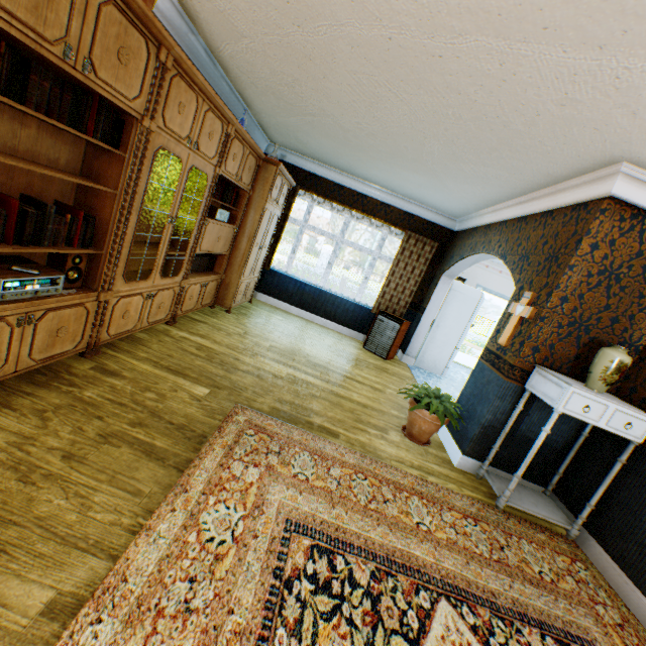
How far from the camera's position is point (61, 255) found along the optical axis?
2.39 metres

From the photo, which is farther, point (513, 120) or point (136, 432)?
point (513, 120)

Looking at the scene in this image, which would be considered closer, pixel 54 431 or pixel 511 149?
pixel 54 431

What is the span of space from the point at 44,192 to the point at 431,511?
376 cm

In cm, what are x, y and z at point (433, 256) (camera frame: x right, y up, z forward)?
(240, 144, 702)

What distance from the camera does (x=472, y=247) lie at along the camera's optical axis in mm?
5559

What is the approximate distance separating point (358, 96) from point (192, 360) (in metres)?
3.31

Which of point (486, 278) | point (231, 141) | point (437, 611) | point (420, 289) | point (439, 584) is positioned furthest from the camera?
point (486, 278)

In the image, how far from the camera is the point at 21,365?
223 cm

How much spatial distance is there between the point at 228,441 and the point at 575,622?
2.60 meters

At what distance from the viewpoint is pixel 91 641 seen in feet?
3.81

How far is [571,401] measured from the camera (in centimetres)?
274

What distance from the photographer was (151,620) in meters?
1.28

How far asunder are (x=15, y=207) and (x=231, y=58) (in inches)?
120

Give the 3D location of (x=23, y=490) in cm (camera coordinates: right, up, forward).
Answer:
(-148, -83, 160)

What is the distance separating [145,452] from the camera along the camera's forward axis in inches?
82.8

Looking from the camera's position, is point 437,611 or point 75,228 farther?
point 75,228

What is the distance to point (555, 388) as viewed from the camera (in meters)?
2.87

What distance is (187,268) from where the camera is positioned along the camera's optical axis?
13.2 feet

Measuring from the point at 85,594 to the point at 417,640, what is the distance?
1.54 m

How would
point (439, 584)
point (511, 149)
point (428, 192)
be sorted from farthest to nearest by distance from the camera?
point (428, 192)
point (511, 149)
point (439, 584)

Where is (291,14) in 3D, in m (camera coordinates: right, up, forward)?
(-0.25, 2.43, 2.54)

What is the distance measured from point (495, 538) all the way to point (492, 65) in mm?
3532
